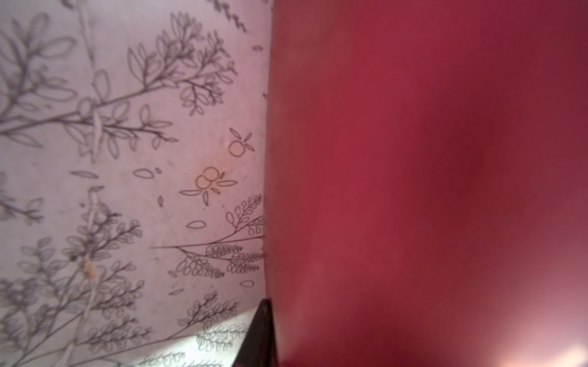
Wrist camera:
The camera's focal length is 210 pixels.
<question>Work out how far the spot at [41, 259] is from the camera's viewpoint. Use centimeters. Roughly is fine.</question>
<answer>About 6cm</answer>
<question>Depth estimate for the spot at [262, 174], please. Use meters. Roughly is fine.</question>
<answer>About 0.08m</answer>
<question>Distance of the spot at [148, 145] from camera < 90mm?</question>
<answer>Yes</answer>
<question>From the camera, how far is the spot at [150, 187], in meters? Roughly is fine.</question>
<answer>About 0.07m</answer>
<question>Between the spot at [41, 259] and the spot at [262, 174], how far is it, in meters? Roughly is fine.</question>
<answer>About 0.07m</answer>
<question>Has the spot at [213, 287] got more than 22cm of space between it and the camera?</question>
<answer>No</answer>
